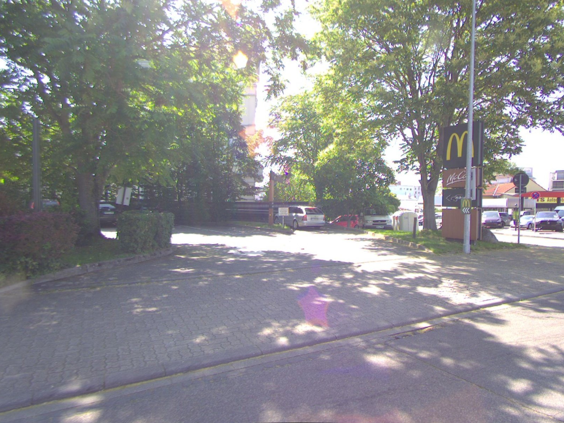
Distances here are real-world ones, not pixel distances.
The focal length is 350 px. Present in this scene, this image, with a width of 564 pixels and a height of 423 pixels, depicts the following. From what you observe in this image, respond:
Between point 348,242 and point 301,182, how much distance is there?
14.8m

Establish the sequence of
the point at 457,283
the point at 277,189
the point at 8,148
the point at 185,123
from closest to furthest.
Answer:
the point at 457,283
the point at 185,123
the point at 8,148
the point at 277,189

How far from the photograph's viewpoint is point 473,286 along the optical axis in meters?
6.75

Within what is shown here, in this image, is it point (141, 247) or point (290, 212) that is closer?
point (141, 247)

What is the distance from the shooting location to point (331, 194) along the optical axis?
2223cm

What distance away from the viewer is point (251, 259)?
29.5 feet

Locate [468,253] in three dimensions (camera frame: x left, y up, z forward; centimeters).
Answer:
(-591, -127, 1072)

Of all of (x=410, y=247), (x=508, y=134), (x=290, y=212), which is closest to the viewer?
(x=410, y=247)

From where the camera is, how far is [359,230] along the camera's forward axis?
744 inches

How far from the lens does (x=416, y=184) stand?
51.9 feet

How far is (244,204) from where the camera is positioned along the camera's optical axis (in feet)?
90.9

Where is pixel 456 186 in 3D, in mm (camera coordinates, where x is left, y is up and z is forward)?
(-6637, 902, 12867)

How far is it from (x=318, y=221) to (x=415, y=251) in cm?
997

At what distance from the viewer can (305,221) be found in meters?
20.2

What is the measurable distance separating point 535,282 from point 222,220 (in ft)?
60.4

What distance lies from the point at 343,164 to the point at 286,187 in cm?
826

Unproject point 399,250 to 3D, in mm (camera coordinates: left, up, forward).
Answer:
(-3751, -1200, 10897)

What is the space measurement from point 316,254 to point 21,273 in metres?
6.73

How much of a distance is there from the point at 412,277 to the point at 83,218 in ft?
27.9

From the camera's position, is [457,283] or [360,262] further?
[360,262]

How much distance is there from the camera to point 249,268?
774 centimetres

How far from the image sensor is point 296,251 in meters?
10.5

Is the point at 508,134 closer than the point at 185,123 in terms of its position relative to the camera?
No
